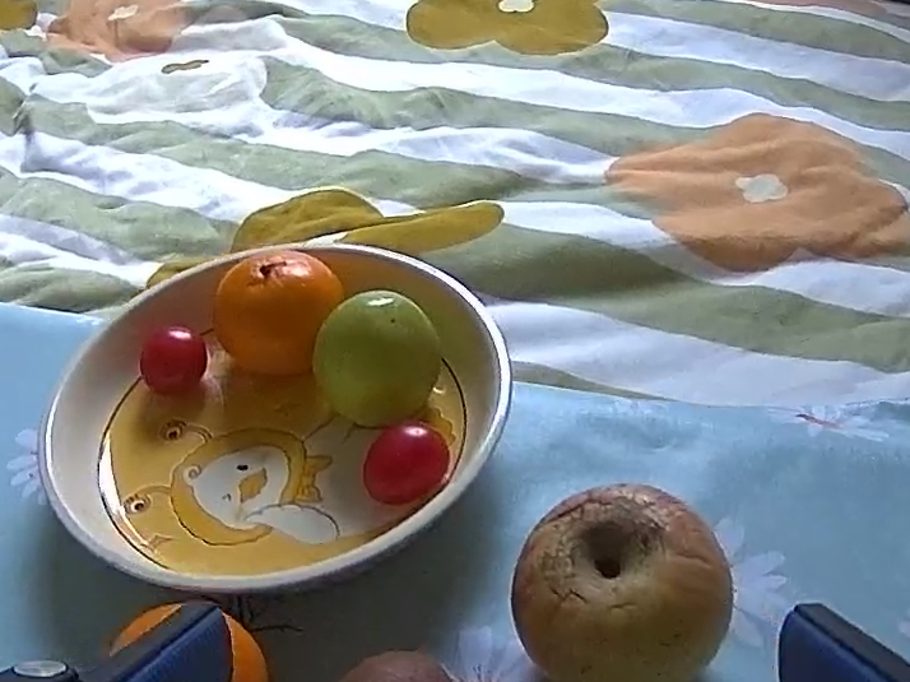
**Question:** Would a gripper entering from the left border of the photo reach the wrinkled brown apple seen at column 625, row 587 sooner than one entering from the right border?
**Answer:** no

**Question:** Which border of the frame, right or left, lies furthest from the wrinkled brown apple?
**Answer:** left

